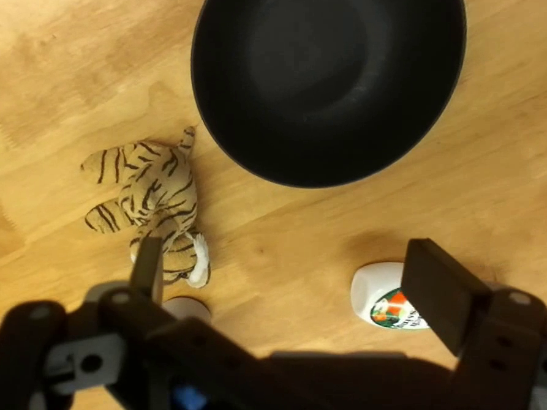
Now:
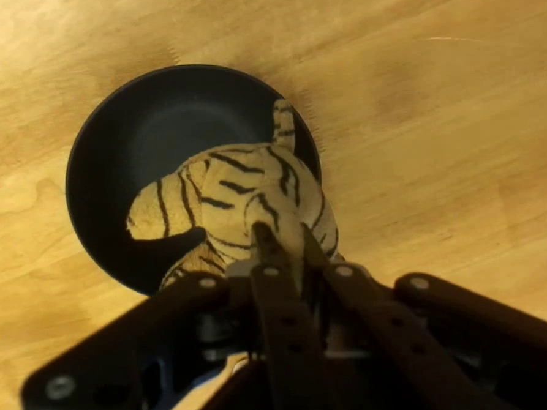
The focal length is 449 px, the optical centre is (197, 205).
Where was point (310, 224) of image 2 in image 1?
moved
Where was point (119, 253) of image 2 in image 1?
[241, 144]
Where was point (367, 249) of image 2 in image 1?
[502, 133]
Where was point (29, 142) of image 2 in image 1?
[140, 43]
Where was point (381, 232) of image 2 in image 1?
[518, 109]
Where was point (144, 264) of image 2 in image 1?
[267, 155]
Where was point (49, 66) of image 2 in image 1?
out of view
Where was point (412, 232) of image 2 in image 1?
out of view
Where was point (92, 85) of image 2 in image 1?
out of view
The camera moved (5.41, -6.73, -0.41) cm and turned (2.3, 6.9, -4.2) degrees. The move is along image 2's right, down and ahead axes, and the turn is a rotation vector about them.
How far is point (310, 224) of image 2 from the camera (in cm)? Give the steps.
In image 1: it moved, so can't triangulate
Depth by eye ≈ 18.0 cm
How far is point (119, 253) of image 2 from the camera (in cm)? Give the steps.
In image 1: (241, 144)
Lens distortion: small
With the camera's turn undone = (241, 144) rotated by (-2.3, -6.9, 4.2) degrees = (190, 164)
Parallax in y = 164 − 253 = -89 px
Pixels from centre = 164 − 205 = -41 px
Depth = (focal length × move down − pixels from centre × move ahead) / parallax = (449 × (-6.73) − (-41) × (-0.41)) / (-89) = (-3021.77 − 16.81) / (-89) = -3038.58 / (-89) = 34.1 cm
